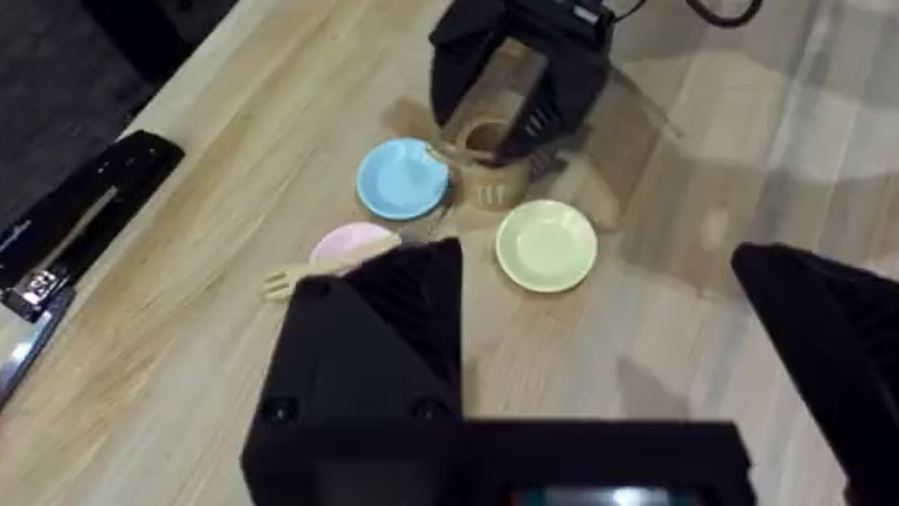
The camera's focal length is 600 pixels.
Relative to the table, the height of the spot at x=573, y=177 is 0 cm.
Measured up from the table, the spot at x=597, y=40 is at 13 cm.
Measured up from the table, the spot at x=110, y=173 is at 3 cm.
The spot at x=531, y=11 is 14 cm above the table.
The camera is 45 cm above the table.
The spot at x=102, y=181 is 3 cm above the table.
